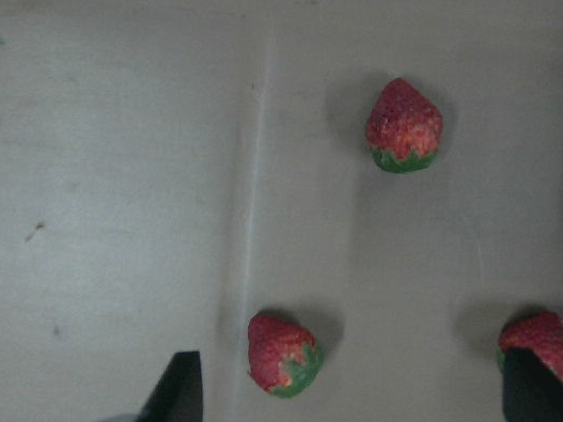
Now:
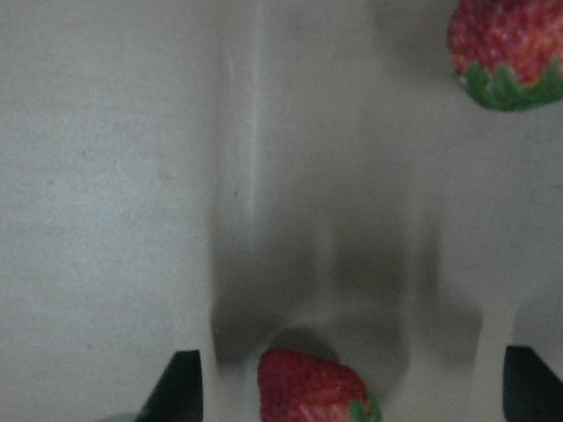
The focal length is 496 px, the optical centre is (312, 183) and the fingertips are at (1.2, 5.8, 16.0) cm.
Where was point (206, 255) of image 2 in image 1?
[221, 253]
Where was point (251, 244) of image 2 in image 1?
[249, 247]
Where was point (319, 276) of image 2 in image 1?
[290, 269]
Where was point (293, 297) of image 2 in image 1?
[273, 281]
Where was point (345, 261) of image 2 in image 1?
[306, 260]
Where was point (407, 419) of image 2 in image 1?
[342, 368]
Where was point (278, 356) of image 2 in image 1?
[261, 317]
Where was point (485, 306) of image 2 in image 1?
[391, 293]
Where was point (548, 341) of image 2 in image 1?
[432, 318]
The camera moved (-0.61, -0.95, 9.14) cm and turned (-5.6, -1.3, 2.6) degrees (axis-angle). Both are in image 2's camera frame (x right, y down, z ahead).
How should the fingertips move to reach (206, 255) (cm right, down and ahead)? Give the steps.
Same point in image 1: (221, 253)
Lens distortion: small
Without the rotation = (221, 253) rotated by (5.6, 1.3, -2.6) degrees = (236, 208)
Disparity in y = 208 - 255 = -47 px
Pixels from centre = 208 - 183 = 25 px
Depth = (focal length * move down - pixels from centre * move ahead) / disparity = (496 * (-0.95) - 25 * 9.14) / (-47) = (-471.2 - 228.5) / (-47) = -699.7 / (-47) = 14.9 cm
Right of the camera = (x - centre x) * depth / focal length = (206 - 312) * 14.9 / 496 = -3.2 cm
Down from the camera = (y - centre y) * depth / focal length = (255 - 183) * 14.9 / 496 = 2.2 cm
Offset = (right, down, depth) - fingertips = (-3.2, 2.2, 14.9) - (1.2, 5.8, 16.0) = (-4.4, -3.6, -1.1) cm
Between the fingers? no
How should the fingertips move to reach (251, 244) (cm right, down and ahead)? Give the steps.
Same point in image 1: (249, 247)
Lens distortion: small
Without the rotation = (249, 247) rotated by (5.6, 1.3, -2.6) degrees = (263, 201)
Disparity in y = 201 - 244 = -43 px
Pixels from centre = 201 - 183 = 18 px
Depth = (focal length * move down - pixels from centre * move ahead) / disparity = (496 * (-0.95) - 18 * 9.14) / (-43) = (-471.2 - 164.52) / (-43) = -635.72 / (-43) = 14.8 cm
Right of the camera = (x - centre x) * depth / focal length = (251 - 312) * 14.8 / 496 = -1.8 cm
Down from the camera = (y - centre y) * depth / focal length = (244 - 183) * 14.8 / 496 = 1.8 cm
Offset = (right, down, depth) - fingertips = (-1.8, 1.8, 14.8) - (1.2, 5.8, 16.0) = (-3.0, -4.0, -1.2) cm
Between the fingers? no
